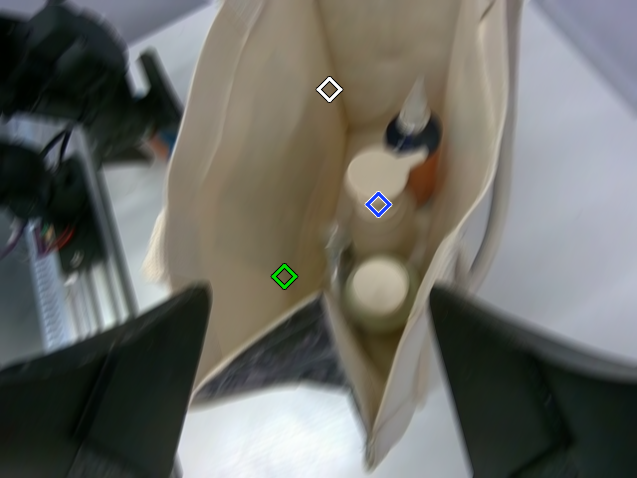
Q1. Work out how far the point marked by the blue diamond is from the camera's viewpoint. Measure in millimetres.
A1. about 306 mm

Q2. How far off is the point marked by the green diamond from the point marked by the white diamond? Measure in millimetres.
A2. about 220 mm

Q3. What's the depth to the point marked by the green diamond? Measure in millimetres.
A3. about 362 mm

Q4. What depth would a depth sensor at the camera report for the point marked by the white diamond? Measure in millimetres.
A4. about 434 mm

